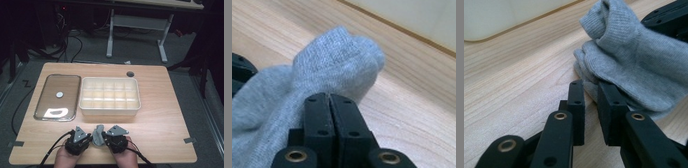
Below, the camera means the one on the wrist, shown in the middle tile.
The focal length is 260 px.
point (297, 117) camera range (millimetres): 84
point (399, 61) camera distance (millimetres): 180
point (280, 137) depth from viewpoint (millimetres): 80
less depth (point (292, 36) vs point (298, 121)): point (298, 121)
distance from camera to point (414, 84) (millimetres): 169
